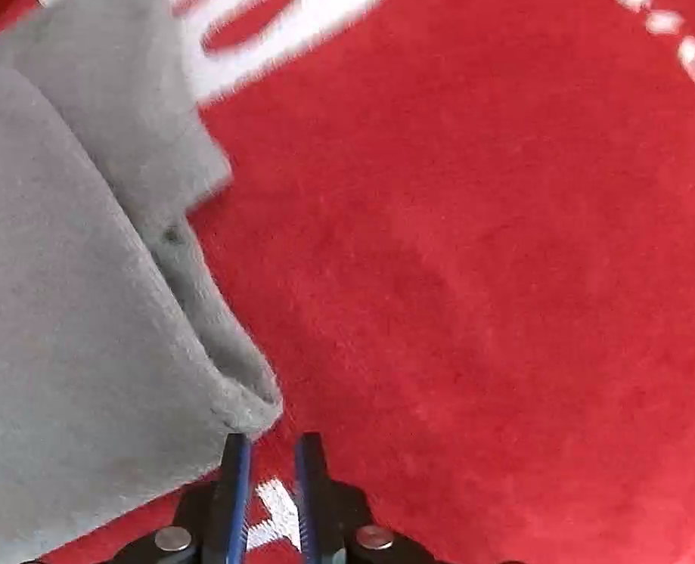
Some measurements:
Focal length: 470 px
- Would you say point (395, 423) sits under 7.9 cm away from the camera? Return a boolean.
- false
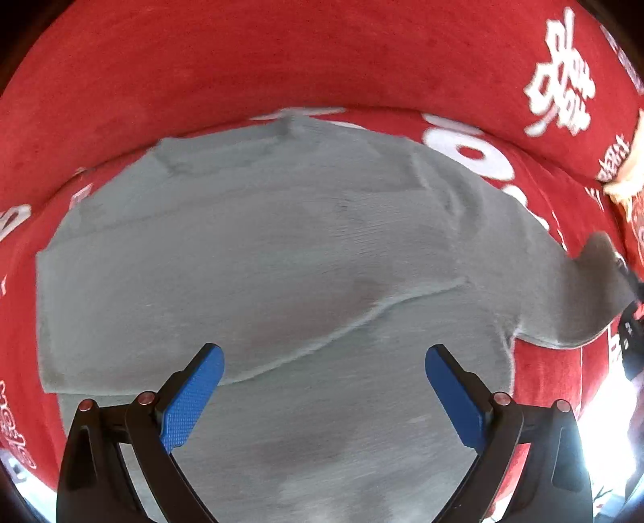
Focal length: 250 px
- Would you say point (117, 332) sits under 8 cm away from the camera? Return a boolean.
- false
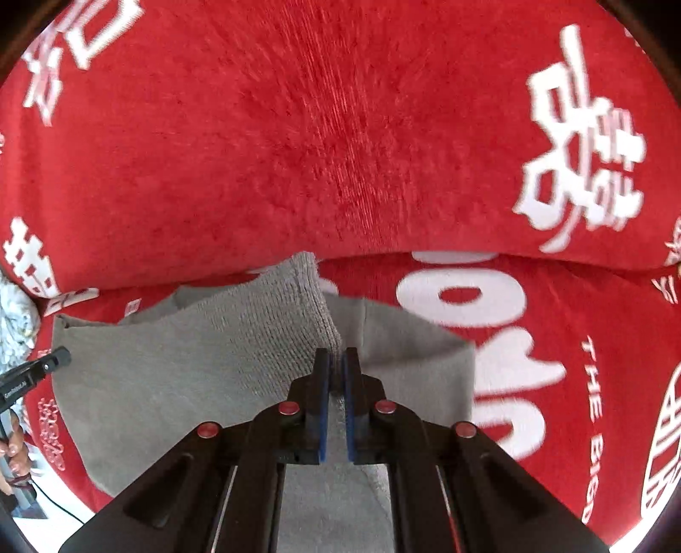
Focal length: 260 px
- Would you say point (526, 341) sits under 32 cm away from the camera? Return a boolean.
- true
